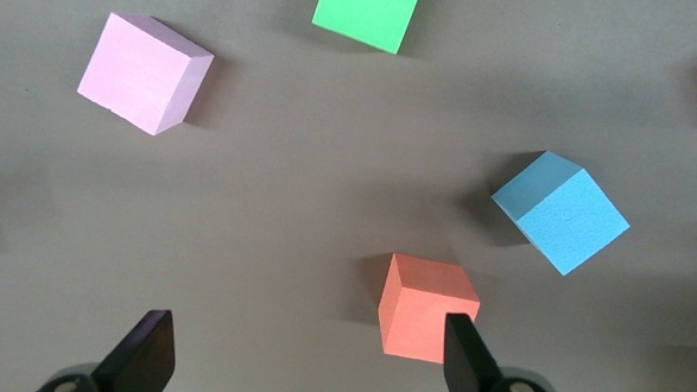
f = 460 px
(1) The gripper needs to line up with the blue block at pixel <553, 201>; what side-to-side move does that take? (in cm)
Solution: right: 16.5
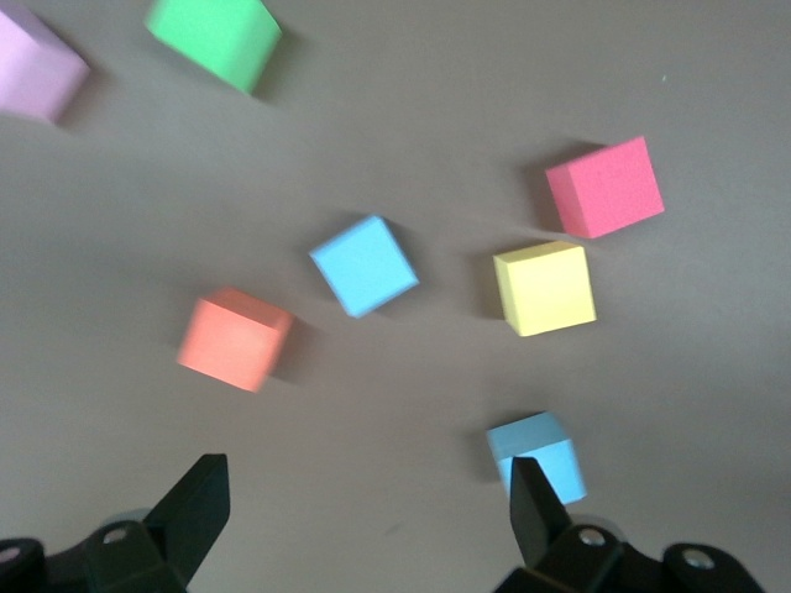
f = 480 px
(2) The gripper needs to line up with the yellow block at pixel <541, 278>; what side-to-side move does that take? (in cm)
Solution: right: 12.3
